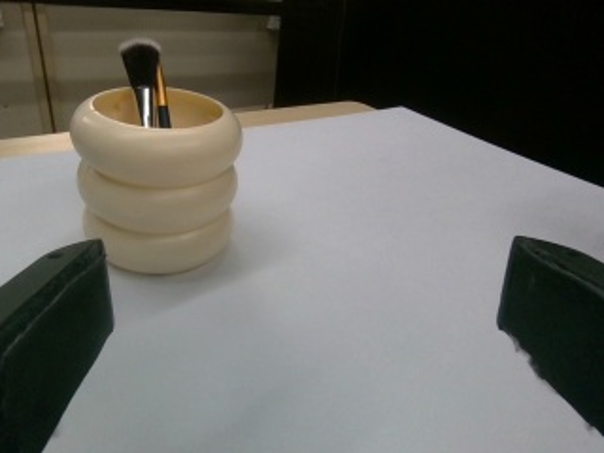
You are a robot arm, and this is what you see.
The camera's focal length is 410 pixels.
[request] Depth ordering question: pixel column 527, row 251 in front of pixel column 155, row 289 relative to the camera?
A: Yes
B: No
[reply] A: Yes
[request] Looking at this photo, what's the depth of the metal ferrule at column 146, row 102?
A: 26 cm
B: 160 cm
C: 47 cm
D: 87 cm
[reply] A: 26 cm
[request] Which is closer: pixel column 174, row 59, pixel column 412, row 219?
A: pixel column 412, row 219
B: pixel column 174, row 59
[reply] A: pixel column 412, row 219
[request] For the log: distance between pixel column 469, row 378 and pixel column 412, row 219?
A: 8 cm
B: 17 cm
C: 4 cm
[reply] B: 17 cm
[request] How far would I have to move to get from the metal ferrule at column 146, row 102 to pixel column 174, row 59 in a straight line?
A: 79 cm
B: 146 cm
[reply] B: 146 cm
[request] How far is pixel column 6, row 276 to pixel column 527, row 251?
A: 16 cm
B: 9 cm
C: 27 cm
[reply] C: 27 cm
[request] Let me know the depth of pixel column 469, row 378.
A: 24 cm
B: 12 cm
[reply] A: 24 cm
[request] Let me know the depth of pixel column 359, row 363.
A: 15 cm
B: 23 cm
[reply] B: 23 cm
